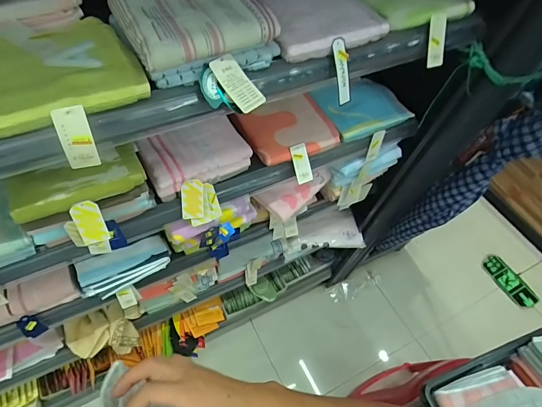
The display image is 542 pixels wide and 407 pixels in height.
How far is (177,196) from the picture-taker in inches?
24.62

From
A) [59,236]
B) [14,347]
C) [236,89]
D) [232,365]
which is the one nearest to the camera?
[236,89]

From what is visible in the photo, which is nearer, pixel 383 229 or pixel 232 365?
pixel 383 229

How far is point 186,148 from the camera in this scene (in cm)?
60.6

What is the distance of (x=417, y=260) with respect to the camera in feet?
6.880

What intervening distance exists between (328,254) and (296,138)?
833 mm

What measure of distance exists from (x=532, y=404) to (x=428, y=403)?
477 mm

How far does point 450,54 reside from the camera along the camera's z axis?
2.210 feet

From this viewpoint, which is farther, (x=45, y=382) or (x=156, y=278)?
(x=45, y=382)

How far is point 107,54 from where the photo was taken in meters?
0.418

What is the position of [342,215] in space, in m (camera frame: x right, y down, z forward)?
(0.252, 0.043, 1.276)

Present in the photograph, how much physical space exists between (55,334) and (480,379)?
3.521 feet

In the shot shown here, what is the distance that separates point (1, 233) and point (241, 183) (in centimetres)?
42.0

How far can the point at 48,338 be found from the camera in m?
0.894

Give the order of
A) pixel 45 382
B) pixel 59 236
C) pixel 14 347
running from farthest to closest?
pixel 45 382, pixel 14 347, pixel 59 236

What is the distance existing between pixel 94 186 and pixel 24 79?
0.156 meters

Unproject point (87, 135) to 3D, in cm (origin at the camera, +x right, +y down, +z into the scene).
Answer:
(-21.7, -8.1, 39.0)

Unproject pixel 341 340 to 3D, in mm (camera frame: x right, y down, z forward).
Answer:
(352, 693, 1797)

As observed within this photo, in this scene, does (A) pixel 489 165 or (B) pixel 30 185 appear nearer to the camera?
(B) pixel 30 185

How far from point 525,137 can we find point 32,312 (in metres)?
1.126

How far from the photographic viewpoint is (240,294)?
1354mm

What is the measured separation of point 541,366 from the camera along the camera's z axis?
0.822m

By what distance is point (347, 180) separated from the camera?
2.938 feet
